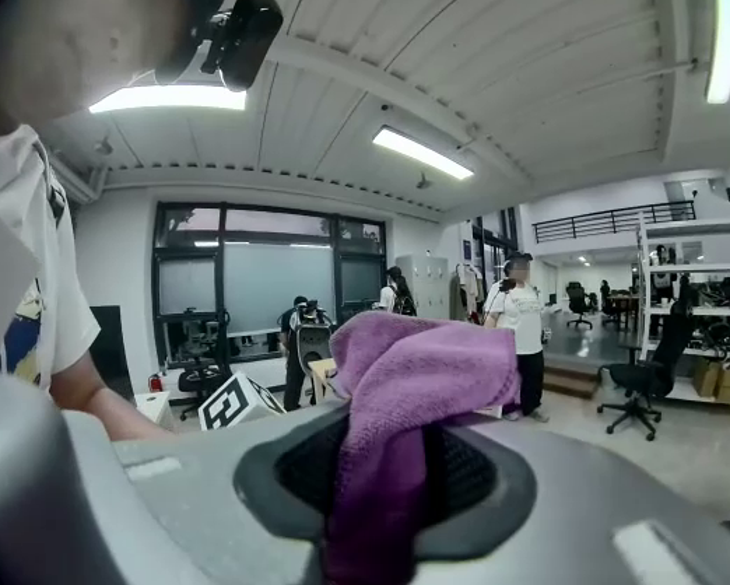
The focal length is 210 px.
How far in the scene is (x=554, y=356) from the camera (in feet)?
7.330

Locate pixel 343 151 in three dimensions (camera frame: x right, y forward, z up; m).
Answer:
(-0.269, 2.184, 1.597)

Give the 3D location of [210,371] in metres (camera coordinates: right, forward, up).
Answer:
(-1.778, 2.058, -0.867)

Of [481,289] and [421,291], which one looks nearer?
[421,291]

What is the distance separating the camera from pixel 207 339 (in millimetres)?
2469

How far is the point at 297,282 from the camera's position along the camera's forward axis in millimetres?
3059

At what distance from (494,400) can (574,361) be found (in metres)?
3.388

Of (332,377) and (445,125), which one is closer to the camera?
(332,377)

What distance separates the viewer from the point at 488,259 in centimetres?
538.7

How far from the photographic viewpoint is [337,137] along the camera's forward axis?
6.362 feet

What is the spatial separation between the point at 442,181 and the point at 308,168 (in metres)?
1.860

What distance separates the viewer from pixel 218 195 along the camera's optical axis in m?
2.384

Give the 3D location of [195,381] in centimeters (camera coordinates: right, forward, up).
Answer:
(-181.5, 182.7, -90.0)

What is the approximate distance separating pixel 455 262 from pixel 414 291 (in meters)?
1.770

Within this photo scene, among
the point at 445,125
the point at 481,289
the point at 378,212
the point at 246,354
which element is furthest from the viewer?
the point at 481,289

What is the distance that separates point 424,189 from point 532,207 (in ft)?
22.288

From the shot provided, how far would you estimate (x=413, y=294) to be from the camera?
307.2cm

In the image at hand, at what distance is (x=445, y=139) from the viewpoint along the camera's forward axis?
1.862 meters

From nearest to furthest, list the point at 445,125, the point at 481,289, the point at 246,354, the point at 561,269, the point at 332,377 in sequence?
1. the point at 332,377
2. the point at 445,125
3. the point at 246,354
4. the point at 481,289
5. the point at 561,269

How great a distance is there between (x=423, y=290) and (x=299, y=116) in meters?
2.671

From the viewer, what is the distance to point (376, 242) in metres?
3.696

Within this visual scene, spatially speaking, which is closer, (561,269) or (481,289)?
(481,289)

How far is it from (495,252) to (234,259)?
6.445m
